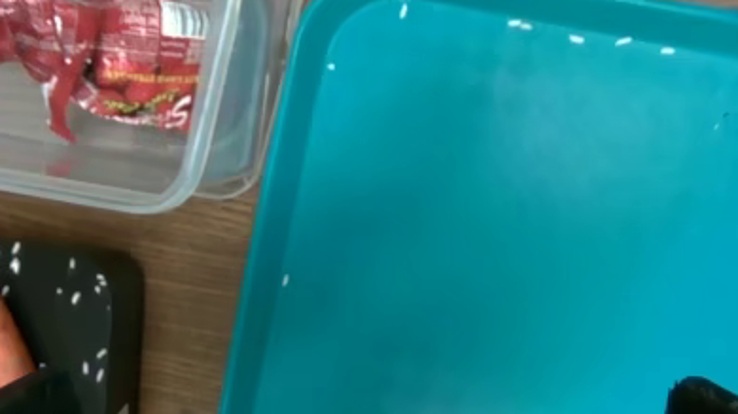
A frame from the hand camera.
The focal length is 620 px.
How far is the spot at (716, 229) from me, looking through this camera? The depth is 272 mm.
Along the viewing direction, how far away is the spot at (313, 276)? I'd estimate 302 mm.
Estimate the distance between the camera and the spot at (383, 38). About 290 mm.
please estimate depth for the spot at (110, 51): The depth is 297 mm.
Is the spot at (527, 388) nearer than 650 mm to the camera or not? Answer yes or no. Yes.
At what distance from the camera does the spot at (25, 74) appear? 320 mm.
